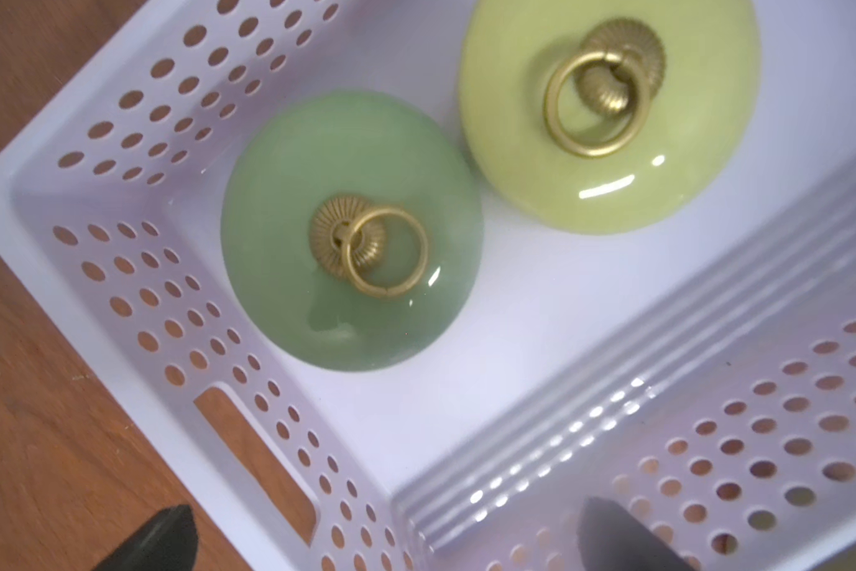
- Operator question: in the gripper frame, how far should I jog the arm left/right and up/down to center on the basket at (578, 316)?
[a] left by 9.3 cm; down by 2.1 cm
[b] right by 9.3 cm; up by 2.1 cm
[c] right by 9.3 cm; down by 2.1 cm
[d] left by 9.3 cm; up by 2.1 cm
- [c] right by 9.3 cm; down by 2.1 cm
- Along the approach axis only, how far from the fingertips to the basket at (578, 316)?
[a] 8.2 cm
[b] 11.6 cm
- [b] 11.6 cm
